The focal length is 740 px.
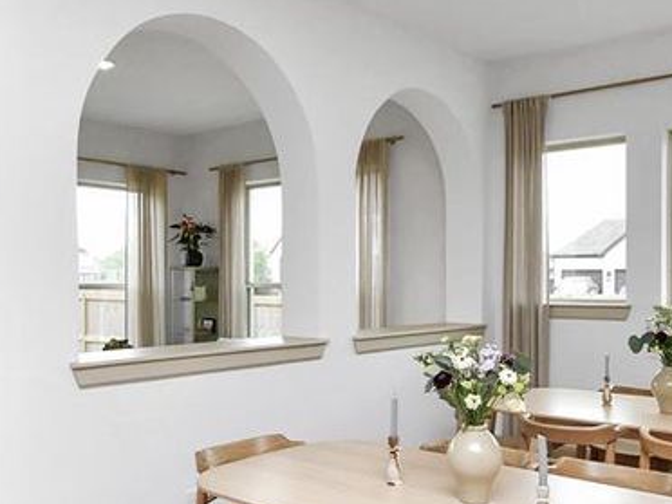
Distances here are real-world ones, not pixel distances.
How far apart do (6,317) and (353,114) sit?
7.69 feet

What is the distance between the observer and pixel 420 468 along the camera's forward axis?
270cm

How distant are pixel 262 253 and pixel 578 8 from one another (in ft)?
13.1

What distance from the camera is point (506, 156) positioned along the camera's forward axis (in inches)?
218

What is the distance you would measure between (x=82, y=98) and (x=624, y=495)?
8.33 feet

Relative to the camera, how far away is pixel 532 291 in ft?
17.6

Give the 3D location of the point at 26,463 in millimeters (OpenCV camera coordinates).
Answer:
(-1207, 822, 2851)

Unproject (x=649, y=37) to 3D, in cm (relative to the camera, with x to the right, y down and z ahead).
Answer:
(210, -144, 503)

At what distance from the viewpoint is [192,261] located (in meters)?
7.77

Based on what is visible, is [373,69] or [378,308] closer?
[373,69]

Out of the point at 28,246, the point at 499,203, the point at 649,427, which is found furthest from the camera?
the point at 499,203

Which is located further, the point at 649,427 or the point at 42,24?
the point at 649,427

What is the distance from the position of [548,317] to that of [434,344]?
95 centimetres

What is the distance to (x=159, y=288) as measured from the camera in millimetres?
7861

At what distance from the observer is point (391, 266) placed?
6380mm

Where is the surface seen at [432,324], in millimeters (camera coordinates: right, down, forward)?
(746, 562, 5764)

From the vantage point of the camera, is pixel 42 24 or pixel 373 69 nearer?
pixel 42 24

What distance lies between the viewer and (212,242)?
26.2 ft

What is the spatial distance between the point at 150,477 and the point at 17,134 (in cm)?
159

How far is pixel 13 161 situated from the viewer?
2832 millimetres

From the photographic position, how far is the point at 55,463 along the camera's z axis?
2.95 m

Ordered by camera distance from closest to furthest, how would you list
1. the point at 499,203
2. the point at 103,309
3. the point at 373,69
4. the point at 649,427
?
the point at 649,427
the point at 373,69
the point at 499,203
the point at 103,309

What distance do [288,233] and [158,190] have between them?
3.94 meters
